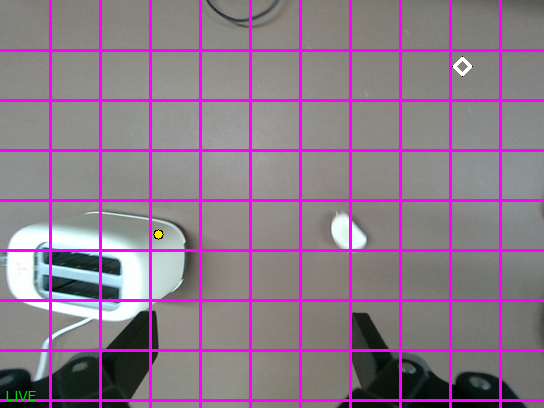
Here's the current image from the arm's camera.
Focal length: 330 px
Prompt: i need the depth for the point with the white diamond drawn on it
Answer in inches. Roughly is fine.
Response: 20 in

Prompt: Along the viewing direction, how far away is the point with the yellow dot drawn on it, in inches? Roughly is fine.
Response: 22 in

